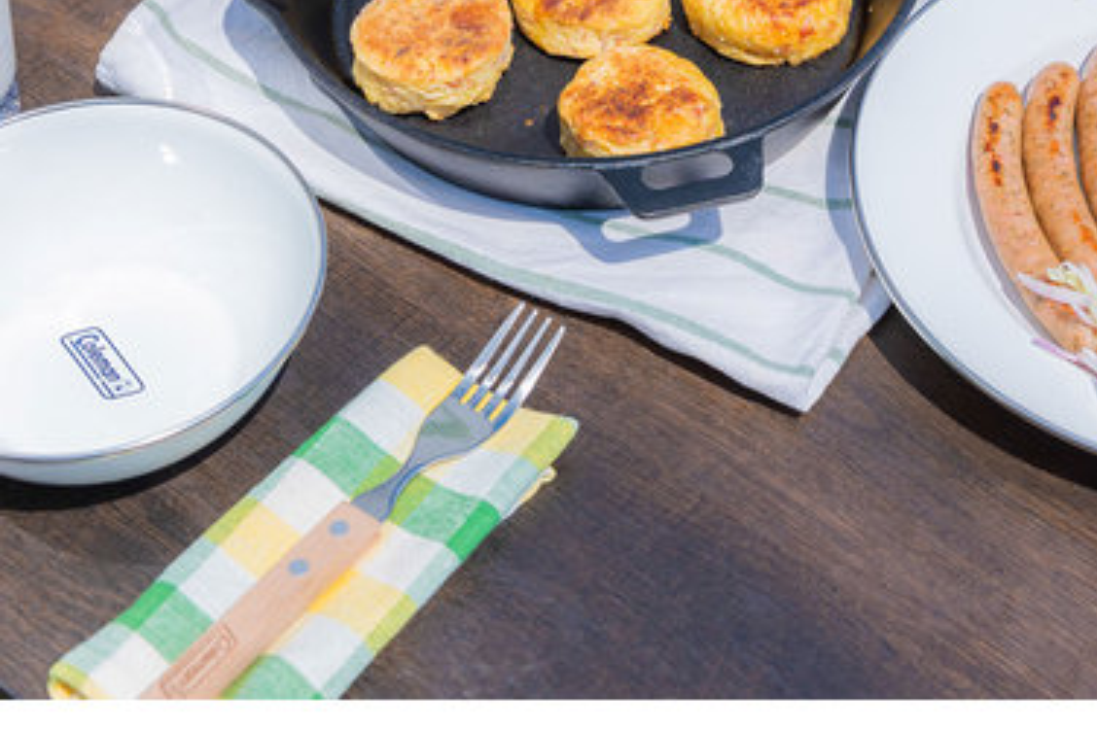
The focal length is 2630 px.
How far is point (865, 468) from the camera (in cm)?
86.4
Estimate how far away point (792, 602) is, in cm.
83.2
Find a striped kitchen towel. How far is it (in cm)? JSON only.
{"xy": [596, 263], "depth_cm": 91.1}
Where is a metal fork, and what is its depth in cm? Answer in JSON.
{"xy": [366, 511], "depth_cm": 82.9}
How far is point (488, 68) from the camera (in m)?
0.950
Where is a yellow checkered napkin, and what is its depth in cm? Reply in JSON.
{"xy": [296, 511], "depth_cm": 83.5}
